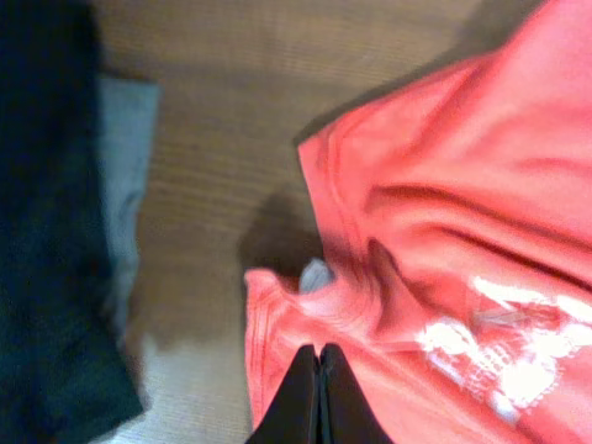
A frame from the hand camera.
Estimate the camera's range to the shirt fabric @ <522, 185>.
a. 0.227 m
b. 0.901 m
c. 0.452 m

a. 0.227 m

Find the distance between the logo @ <522, 345> and the camera.
a. 0.465 m
b. 0.230 m

b. 0.230 m

Can you tell me whether the spot at <189, 311> or the spot at <521, 105> is closer to the camera?
a. the spot at <189, 311>
b. the spot at <521, 105>

b. the spot at <521, 105>

For this image, is the spot at <480, 93> less than 0.55 m away from the camera?
a. No
b. Yes

b. Yes

Camera-to-spot at <537, 265> range?
a. 0.398 m
b. 0.691 m
c. 0.229 m
d. 0.131 m

c. 0.229 m

How far away does the spot at <470, 179> sit from the point where this was shot?
a. 0.137 m
b. 0.231 m

b. 0.231 m

The logo @ <522, 345> and the shirt fabric @ <522, 185>: distance?
a. 0.205 m
b. 0.096 m
c. 0.045 m

b. 0.096 m

